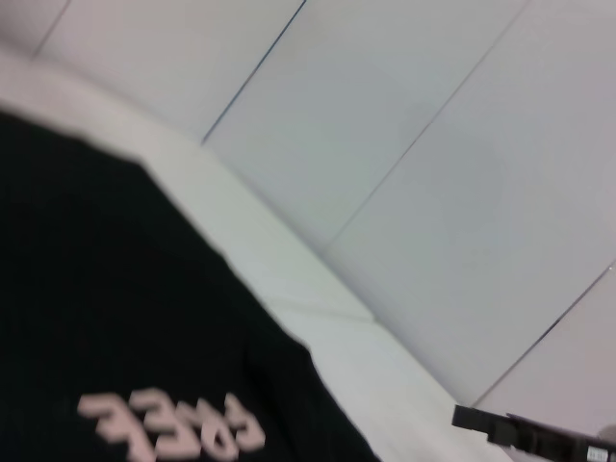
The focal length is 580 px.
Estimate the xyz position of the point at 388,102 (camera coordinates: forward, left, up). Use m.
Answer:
(1.014, -0.150, 0.228)

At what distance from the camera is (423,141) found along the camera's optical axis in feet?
3.204

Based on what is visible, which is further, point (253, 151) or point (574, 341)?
point (253, 151)

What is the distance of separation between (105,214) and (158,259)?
0.069 m

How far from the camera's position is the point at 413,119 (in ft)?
3.248

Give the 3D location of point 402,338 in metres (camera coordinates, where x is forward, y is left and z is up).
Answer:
(0.947, -0.163, -0.168)

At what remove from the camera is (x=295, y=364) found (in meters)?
0.571

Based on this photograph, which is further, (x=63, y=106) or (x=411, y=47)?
(x=411, y=47)

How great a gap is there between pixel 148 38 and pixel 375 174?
1.461 ft

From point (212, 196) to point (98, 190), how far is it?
293 millimetres

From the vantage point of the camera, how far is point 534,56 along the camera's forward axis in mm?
910

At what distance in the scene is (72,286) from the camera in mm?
428

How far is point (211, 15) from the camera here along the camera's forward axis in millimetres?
1028

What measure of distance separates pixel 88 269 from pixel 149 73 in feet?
2.147

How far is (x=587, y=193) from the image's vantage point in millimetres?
853

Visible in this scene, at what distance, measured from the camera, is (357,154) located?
3.378ft

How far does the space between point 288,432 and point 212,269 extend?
0.228m

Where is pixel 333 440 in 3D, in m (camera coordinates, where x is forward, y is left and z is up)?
(0.495, -0.027, -0.173)

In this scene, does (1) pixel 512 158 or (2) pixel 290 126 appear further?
(2) pixel 290 126

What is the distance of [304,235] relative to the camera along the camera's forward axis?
1.061 m

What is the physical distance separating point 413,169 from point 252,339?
524 millimetres
